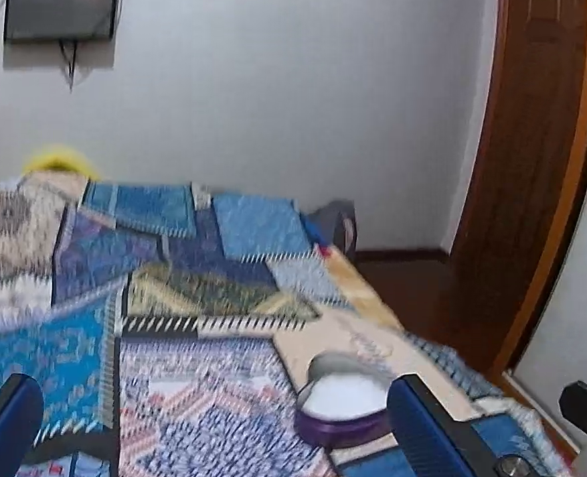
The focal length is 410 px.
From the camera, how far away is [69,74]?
123.3 cm

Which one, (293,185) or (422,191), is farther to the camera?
(422,191)

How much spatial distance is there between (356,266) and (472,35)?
57.42 inches

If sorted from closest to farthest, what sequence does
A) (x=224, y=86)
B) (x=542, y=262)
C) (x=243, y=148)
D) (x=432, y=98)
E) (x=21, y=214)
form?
(x=21, y=214) < (x=542, y=262) < (x=224, y=86) < (x=243, y=148) < (x=432, y=98)

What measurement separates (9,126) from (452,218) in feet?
7.547

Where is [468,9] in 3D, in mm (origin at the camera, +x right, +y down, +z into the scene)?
(1014, -1236, 1865)

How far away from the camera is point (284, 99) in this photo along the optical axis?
5.378ft

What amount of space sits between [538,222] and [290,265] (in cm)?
155.3

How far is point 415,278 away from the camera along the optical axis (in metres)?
2.171

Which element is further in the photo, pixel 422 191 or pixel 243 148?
pixel 422 191

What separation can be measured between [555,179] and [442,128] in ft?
2.236

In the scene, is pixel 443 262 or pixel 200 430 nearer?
pixel 200 430

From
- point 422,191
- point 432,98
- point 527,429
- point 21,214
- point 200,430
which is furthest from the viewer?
point 422,191

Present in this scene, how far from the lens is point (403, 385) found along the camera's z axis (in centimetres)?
10.4

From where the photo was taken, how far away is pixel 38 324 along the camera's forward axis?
1.511 feet

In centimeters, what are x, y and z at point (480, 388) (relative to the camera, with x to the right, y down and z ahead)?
(21.8, 16.1, 40.9)

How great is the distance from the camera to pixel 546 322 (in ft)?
3.852

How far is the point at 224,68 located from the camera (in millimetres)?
1483

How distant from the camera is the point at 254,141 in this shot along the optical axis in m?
1.657

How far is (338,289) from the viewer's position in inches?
31.81

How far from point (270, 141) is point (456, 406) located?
4.816ft

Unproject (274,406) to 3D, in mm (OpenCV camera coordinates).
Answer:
(-13, 155, 360)

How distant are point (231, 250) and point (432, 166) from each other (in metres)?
1.641
